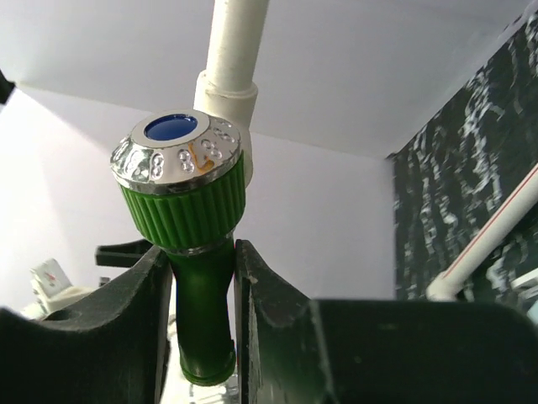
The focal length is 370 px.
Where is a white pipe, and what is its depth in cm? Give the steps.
Pixel: (225, 92)
Endpoints: (197, 86), (257, 92)
Apparent size = sqrt((257 - 197)**2 + (92 - 86)**2) = 60 px
Physical size ~ 3.3 cm
Depth = focal length * physical size / apparent size = 370 * 3.3 / 60 = 20.4 cm
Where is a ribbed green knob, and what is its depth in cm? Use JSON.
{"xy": [176, 160], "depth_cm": 9.5}
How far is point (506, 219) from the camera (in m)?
0.439
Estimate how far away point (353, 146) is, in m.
0.877
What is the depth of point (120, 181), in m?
0.099
